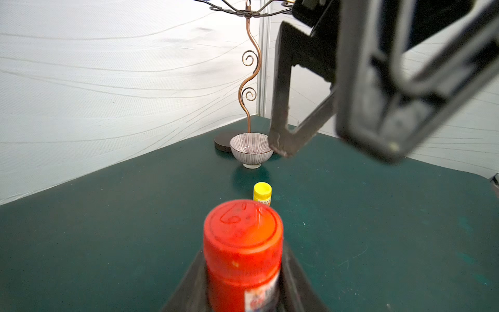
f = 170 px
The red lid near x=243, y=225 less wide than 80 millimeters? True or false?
True.
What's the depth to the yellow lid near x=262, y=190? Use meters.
0.312 meters, roughly.
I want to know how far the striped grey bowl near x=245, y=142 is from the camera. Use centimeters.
That's 46.6 centimeters.
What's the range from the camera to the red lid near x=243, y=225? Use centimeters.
The depth is 7.4 centimeters.
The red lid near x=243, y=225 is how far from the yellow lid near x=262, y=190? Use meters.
~0.242 meters
